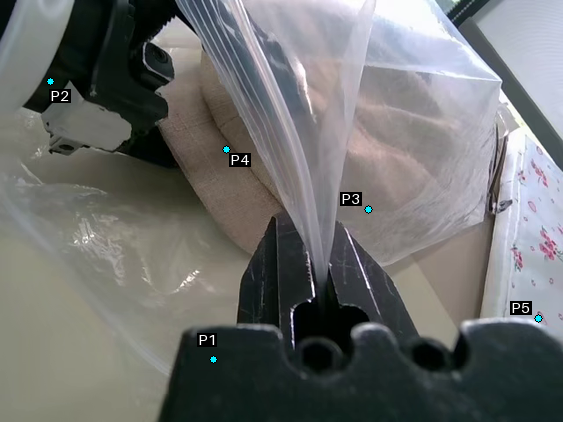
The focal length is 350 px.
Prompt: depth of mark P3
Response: 0.208 m

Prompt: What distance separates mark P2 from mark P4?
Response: 0.096 m

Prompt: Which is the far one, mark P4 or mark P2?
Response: mark P4

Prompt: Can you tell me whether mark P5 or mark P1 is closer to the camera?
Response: mark P1

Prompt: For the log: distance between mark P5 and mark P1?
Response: 0.307 m

